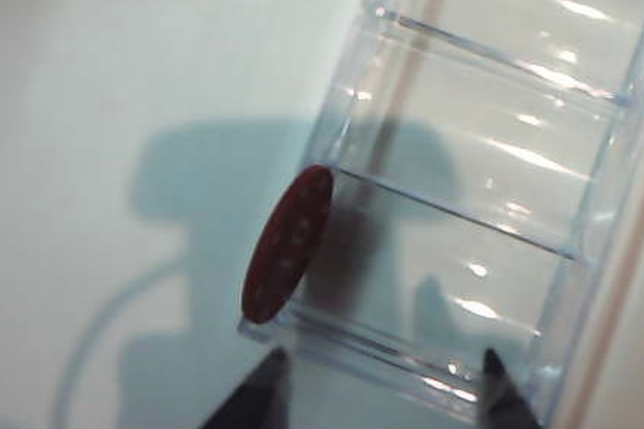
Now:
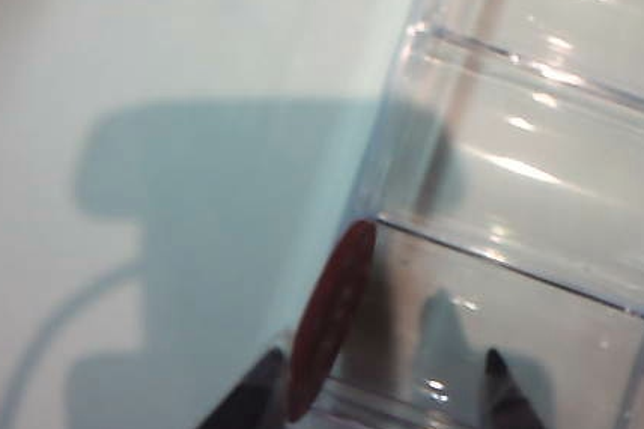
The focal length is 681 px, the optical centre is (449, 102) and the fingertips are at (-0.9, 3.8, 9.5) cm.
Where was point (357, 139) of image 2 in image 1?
[321, 102]
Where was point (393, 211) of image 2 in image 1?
[351, 162]
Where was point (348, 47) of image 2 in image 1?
[315, 27]
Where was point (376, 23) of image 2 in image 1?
[341, 5]
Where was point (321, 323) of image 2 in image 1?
[281, 239]
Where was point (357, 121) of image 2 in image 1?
[322, 87]
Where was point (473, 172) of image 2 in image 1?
[419, 133]
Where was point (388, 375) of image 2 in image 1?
[345, 301]
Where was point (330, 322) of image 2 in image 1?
[289, 243]
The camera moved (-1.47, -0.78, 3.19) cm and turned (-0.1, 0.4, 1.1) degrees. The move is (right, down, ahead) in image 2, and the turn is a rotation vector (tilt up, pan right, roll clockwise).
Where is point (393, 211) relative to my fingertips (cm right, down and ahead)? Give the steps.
Same point in image 1: (351, 162)
Lens distortion: small
Without the rotation = (351, 162) rotated by (0.1, -0.4, -1.1) degrees = (347, 163)
Shift in y = 163 - 211 = -48 px
Pixels from centre = 163 - 102 = 61 px
Depth = (focal length * move down - pixels from centre * move ahead) / shift = (681 * (-0.78) - 61 * 3.19) / (-48) = (-531.18 - 194.59) / (-48) = -725.77 / (-48) = 15.1 cm
Right of the camera = (x - centre x) * depth / focal length = (393 - 449) * 15.1 / 681 = -1.2 cm
Down from the camera = (y - centre y) * depth / focal length = (211 - 102) * 15.1 / 681 = 2.4 cm
From the fingertips = (right, down, depth) - fingertips = (-1.2, 2.4, 15.1) - (-0.9, 3.8, 9.5) = (-0.3, -1.4, 5.6) cm
Between the fingers? no
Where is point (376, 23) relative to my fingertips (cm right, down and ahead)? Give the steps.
Same point in image 1: (341, 5)
Lens distortion: small
Without the rotation = (341, 5) rotated by (0.1, -0.4, -1.1) degrees = (334, 6)
Shift in x = 334 - 376 = -42 px
Pixels from centre = 334 - 449 = -115 px
Depth = (focal length * move right - pixels from centre * move ahead) / shift = (681 * (-1.47) - (-115) * 3.19) / (-42) = (-1001.07 - (-366.85)) / (-42) = -634.22 / (-42) = 15.1 cm
Right of the camera = (x - centre x) * depth / focal length = (376 - 449) * 15.1 / 681 = -1.6 cm
Down from the camera = (y - centre y) * depth / focal length = (23 - 102) * 15.1 / 681 = -1.8 cm
From the fingertips = (right, down, depth) - fingertips = (-1.6, -1.8, 15.1) - (-0.9, 3.8, 9.5) = (-0.7, -5.6, 5.6) cm
Between the fingers? no
